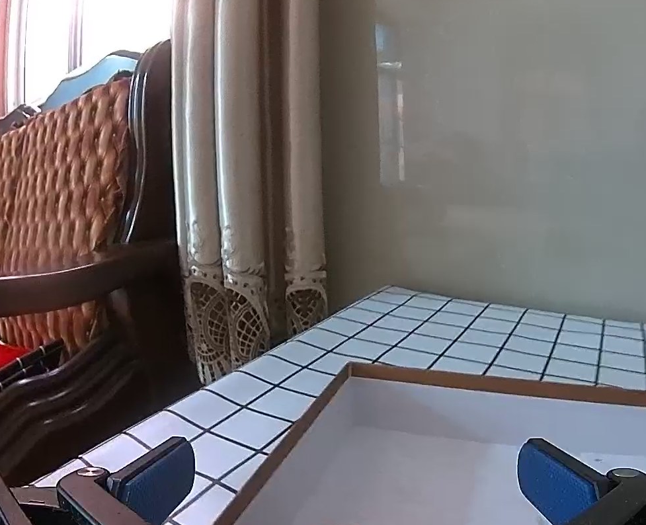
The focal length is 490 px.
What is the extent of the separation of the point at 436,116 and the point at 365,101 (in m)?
0.108

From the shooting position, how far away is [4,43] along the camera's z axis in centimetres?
150.1

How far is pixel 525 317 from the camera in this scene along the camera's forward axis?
536 mm

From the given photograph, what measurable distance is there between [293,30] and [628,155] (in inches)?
17.67

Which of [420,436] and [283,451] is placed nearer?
[283,451]

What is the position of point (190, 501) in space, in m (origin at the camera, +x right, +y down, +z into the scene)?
(-0.078, 0.133, 0.251)

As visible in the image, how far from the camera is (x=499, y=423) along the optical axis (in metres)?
0.283

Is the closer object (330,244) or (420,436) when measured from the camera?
(420,436)

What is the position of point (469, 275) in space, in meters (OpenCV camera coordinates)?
(0.191, 0.015, 0.631)

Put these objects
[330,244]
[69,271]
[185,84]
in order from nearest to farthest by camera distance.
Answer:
1. [69,271]
2. [185,84]
3. [330,244]

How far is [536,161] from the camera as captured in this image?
1.835ft

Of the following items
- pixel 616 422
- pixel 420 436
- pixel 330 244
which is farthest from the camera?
pixel 330 244

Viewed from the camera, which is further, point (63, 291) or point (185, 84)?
point (185, 84)

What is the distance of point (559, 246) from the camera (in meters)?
0.559

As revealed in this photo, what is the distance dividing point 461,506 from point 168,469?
0.179 meters

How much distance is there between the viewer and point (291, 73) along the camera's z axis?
0.623m

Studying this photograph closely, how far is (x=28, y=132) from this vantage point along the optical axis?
0.997 metres

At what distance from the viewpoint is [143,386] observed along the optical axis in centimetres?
72.1

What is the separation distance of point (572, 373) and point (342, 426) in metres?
0.226

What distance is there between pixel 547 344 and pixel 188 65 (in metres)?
0.564

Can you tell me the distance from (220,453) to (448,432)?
0.148 meters

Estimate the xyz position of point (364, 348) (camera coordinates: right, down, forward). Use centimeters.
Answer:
(4.0, 8.2, 46.7)

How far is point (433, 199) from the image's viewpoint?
643mm
